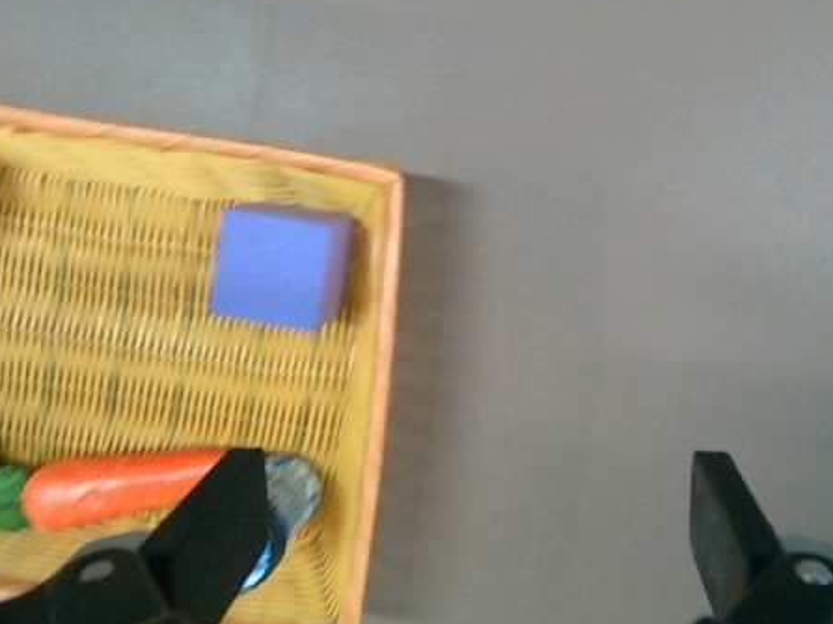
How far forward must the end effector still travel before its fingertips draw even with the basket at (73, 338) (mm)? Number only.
294

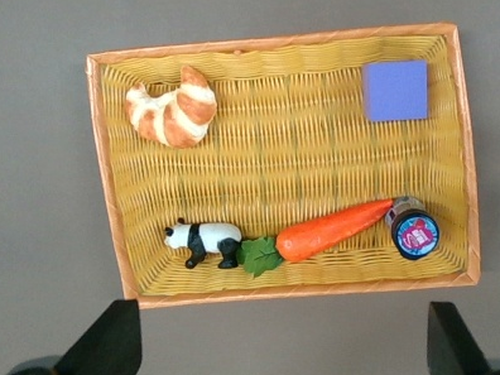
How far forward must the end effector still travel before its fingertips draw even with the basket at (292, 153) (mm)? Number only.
418

